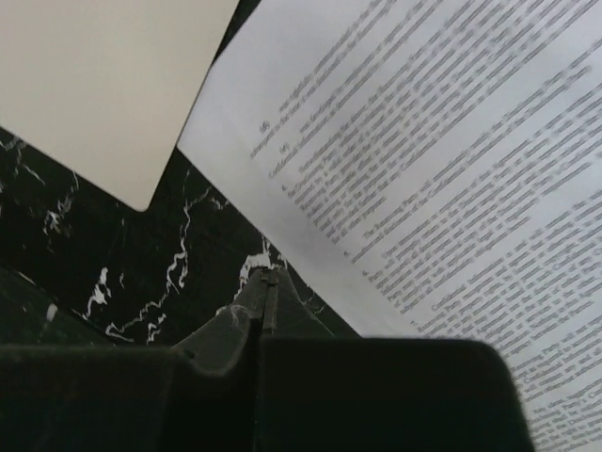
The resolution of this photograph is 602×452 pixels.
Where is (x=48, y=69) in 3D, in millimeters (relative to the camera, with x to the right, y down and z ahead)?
(-128, -79, 202)

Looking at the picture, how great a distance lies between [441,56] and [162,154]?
135mm

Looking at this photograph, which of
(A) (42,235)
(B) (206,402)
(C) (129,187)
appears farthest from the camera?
(A) (42,235)

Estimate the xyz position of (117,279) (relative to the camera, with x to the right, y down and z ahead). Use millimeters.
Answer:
(-110, 32, 240)

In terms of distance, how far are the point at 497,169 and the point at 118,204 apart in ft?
0.621

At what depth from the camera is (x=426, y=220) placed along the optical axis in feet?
0.606

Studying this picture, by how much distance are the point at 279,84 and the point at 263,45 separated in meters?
0.017

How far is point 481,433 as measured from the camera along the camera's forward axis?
0.029 metres

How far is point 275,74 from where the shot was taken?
0.178 metres

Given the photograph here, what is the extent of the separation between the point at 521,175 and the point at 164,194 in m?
0.169

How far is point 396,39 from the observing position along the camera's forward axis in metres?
0.163

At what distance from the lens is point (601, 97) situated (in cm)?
15.4

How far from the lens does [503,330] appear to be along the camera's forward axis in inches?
7.61

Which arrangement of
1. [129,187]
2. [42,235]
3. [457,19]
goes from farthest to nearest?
1. [42,235]
2. [129,187]
3. [457,19]

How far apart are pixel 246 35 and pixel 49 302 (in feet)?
0.694

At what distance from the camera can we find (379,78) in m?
0.169

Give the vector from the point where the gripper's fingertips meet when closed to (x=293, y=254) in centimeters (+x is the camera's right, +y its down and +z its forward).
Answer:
(0.8, -0.5, 5.7)

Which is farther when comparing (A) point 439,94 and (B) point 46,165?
(B) point 46,165

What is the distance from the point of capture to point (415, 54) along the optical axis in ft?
0.536

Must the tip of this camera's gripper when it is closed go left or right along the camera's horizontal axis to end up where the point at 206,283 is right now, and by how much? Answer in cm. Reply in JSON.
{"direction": "left", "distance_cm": 4.1}

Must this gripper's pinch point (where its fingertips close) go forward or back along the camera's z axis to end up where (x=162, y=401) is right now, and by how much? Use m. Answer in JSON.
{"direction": "back", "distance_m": 0.117}

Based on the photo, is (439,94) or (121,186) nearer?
(439,94)

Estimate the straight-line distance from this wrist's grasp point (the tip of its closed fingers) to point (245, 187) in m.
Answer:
0.065

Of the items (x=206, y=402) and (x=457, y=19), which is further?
(x=457, y=19)

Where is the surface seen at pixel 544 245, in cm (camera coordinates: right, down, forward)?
(10.4, 0.8, 17.7)

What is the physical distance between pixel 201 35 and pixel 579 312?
0.681 ft

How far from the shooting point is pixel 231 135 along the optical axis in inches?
7.54
